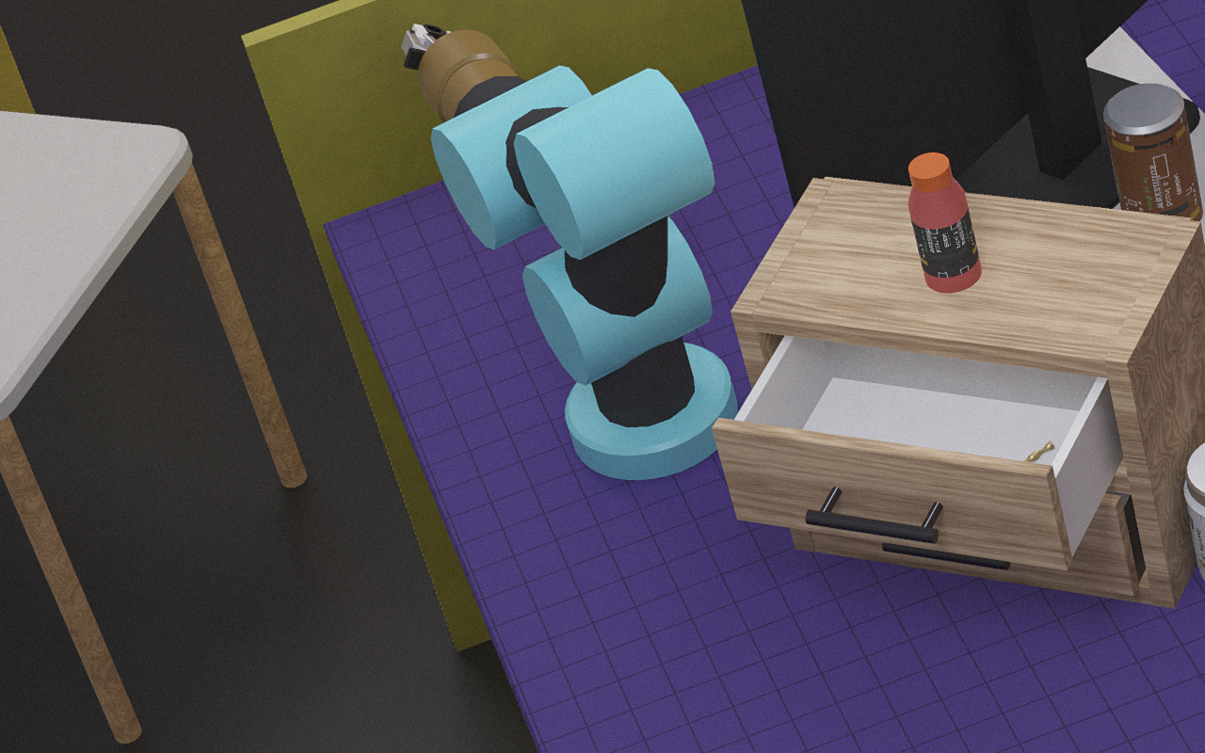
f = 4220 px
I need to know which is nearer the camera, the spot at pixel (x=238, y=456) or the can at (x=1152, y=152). The can at (x=1152, y=152)
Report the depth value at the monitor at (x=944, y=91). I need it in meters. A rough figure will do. 3.4 meters
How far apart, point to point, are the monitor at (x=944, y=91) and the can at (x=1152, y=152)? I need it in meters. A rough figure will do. 0.2 meters
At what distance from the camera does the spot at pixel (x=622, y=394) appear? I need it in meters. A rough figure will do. 3.4 meters
